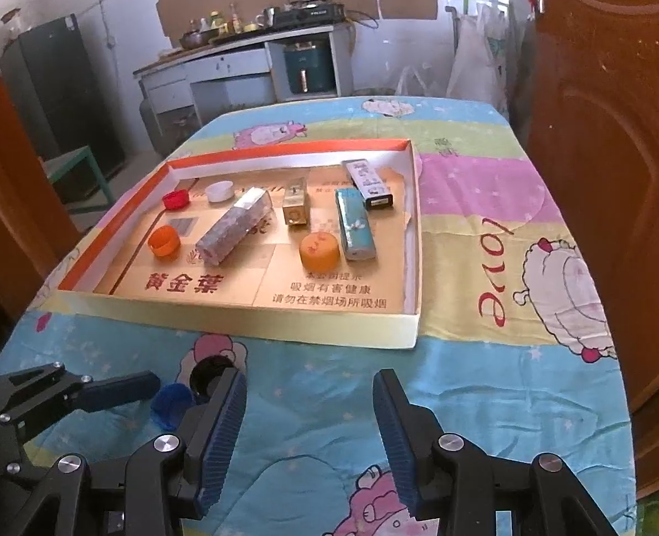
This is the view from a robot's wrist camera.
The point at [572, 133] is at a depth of 0.594 m.
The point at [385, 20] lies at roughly 1.549 m from the camera.
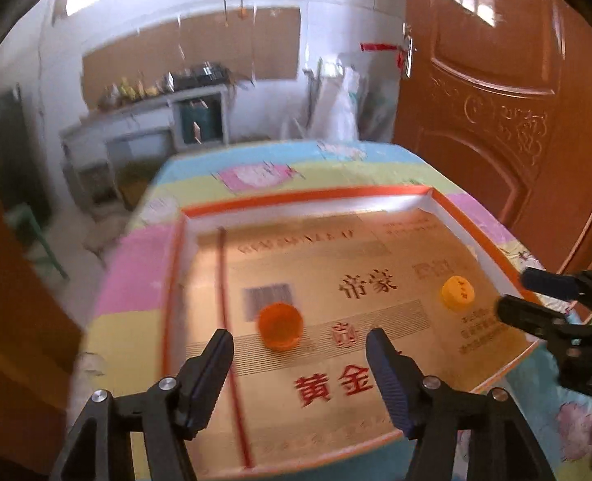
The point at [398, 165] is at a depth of 0.438 m.
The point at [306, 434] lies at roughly 0.109 m from the camera.
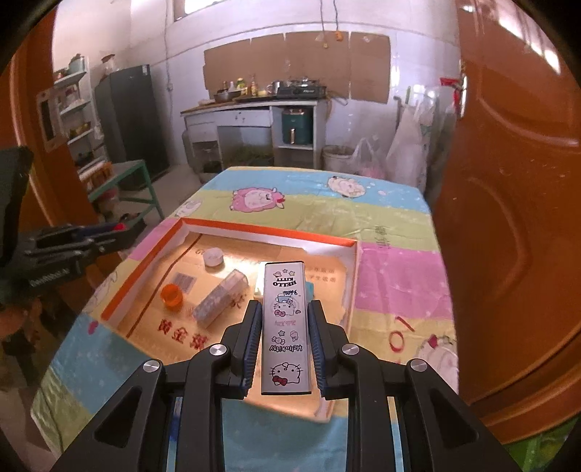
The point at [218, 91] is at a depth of 1.739 m.
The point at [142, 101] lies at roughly 1.712 m from the camera.
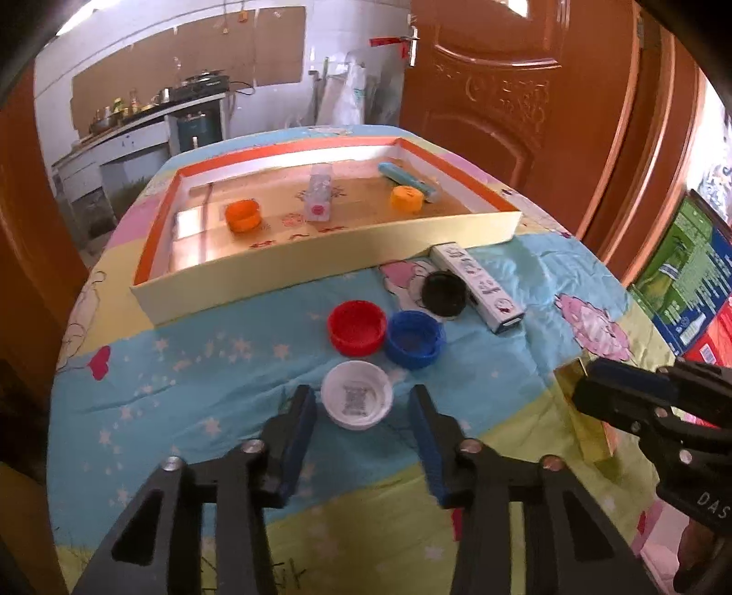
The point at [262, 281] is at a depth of 0.157 m.
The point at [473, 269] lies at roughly 0.179 m from the camera.
